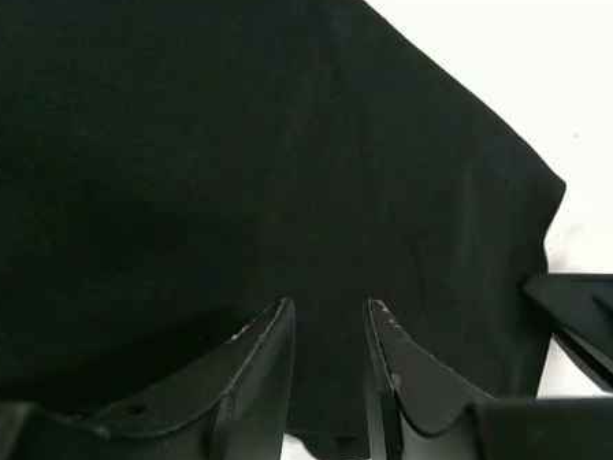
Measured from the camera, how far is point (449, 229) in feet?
0.772

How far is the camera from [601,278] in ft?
0.890

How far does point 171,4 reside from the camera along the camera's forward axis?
0.488ft

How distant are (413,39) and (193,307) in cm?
14.6

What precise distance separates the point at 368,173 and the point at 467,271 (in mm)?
83

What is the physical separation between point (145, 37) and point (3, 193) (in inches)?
2.10

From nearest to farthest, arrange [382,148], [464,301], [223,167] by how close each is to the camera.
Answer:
1. [223,167]
2. [382,148]
3. [464,301]

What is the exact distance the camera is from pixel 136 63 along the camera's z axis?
0.143m

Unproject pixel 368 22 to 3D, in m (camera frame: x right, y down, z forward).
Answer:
(0.023, -0.077, 0.200)

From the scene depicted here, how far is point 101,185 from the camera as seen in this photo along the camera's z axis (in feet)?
0.448

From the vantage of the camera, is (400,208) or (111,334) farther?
(400,208)

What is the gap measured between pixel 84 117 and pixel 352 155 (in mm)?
94

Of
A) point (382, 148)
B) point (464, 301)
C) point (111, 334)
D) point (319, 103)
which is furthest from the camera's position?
point (464, 301)

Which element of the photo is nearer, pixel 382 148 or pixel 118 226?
pixel 118 226

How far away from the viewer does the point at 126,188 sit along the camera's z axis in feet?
0.460

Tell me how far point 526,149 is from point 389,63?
0.114m

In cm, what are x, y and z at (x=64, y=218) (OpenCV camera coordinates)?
(-5.8, -0.3, 13.3)

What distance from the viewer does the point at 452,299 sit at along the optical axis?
0.801 feet

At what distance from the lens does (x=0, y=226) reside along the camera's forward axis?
0.125m

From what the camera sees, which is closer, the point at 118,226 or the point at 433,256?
the point at 118,226

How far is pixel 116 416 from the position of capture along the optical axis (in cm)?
7.0

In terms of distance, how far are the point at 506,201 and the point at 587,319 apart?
0.075 metres

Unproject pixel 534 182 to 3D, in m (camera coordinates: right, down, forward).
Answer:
(0.127, -0.026, 0.290)
